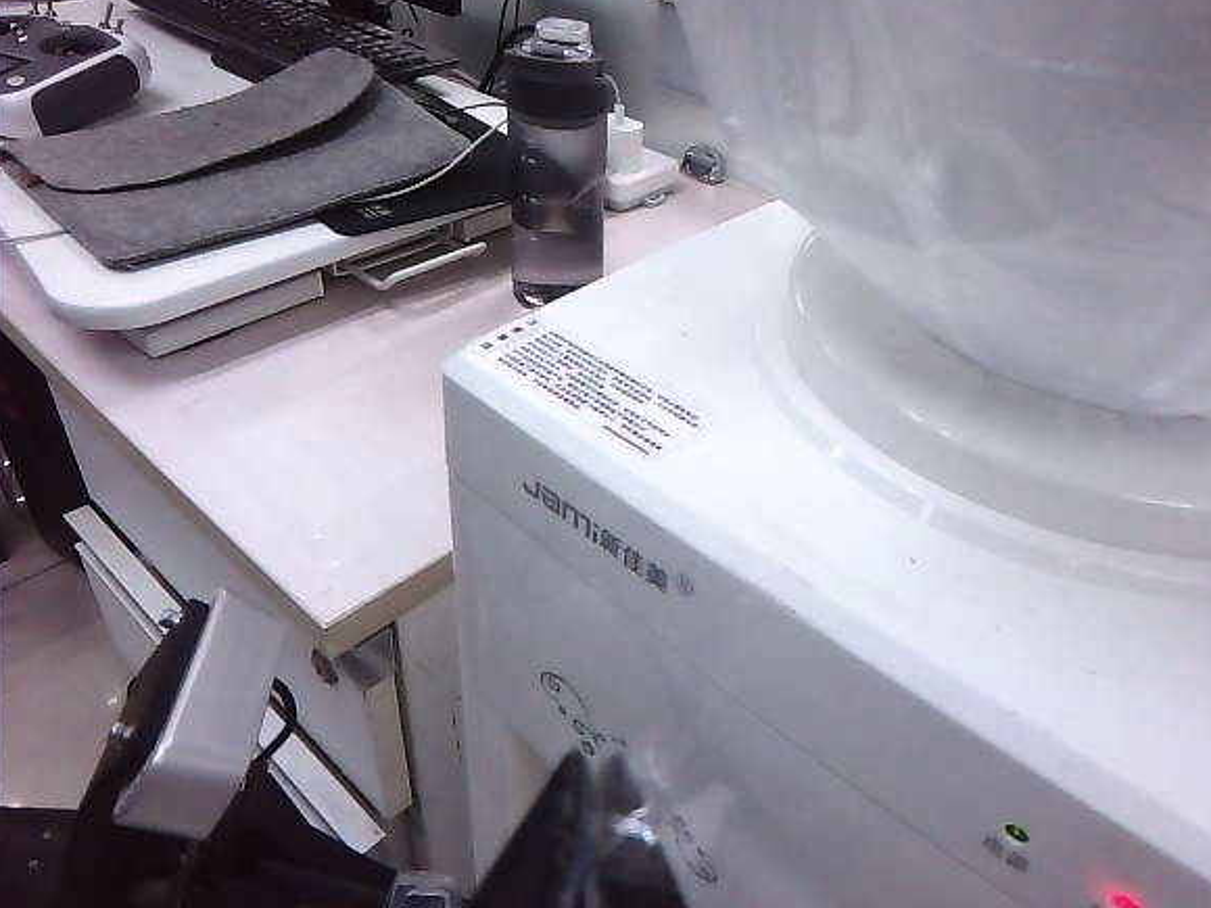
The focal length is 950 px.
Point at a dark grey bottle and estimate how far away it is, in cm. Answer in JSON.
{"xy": [554, 165], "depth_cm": 66.3}
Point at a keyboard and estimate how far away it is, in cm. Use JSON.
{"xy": [268, 21], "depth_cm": 97.4}
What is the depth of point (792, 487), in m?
0.260
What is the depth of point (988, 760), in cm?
20.5
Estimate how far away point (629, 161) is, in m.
0.884
